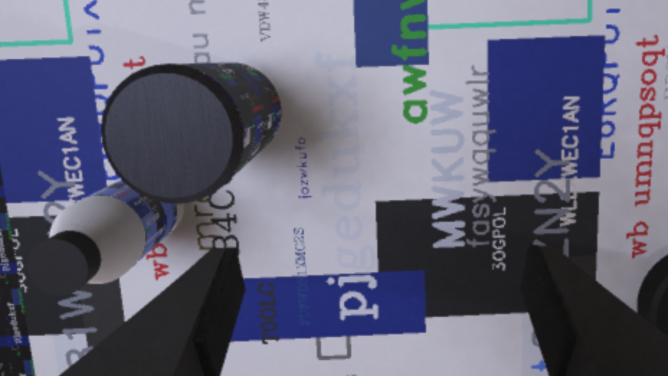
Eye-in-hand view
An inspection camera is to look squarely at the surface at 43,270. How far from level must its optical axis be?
90°.
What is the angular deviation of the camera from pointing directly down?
15°.
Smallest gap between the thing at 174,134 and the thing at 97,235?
0.036 metres.
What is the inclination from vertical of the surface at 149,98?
90°.
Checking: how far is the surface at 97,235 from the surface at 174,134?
0.086 metres.
